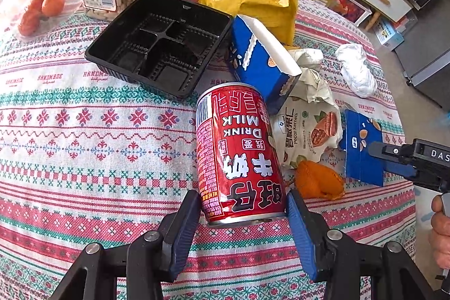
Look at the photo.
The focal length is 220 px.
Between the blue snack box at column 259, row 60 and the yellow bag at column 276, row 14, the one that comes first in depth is the blue snack box.
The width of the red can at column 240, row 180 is 4.0 centimetres.
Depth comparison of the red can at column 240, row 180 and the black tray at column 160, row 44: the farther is the black tray.
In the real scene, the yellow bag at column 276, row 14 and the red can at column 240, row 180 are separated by 21.9 centimetres, point to point.
